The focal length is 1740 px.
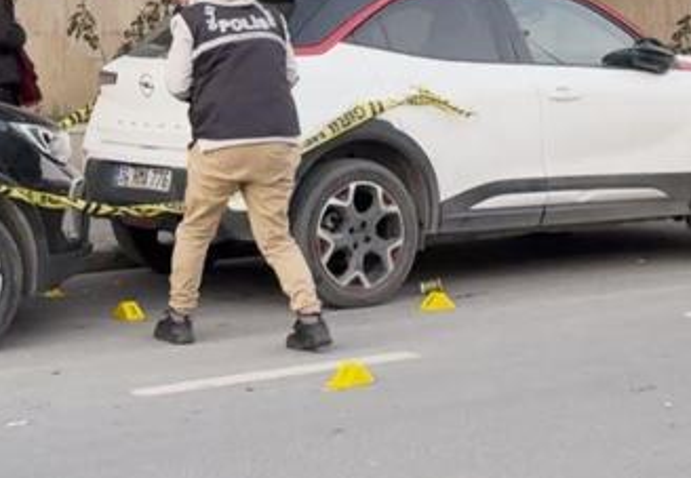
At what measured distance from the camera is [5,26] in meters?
9.23

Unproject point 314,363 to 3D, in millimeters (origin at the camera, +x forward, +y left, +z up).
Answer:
(7425, 129, -524)

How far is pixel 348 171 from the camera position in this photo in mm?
8458

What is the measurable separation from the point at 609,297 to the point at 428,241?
1.19 metres

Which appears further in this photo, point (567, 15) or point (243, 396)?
point (567, 15)

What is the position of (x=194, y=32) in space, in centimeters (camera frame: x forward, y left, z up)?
(742, 64, 88)

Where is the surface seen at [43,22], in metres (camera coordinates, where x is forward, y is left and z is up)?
(13.59, 2.37, 1.70)

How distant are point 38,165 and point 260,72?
110cm

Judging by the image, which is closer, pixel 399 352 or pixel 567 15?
pixel 399 352

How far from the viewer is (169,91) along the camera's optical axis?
298 inches

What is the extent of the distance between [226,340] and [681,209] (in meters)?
3.10

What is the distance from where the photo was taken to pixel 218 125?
7402mm

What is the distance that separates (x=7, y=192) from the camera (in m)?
7.50

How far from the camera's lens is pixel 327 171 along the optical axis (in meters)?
8.43

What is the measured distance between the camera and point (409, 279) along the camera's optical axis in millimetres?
9579

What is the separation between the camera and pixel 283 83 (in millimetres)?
7505

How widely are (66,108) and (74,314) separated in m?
5.24

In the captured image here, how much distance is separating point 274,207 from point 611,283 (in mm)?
2639

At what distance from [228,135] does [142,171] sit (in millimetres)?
1209

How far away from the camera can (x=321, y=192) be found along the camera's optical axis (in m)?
8.37
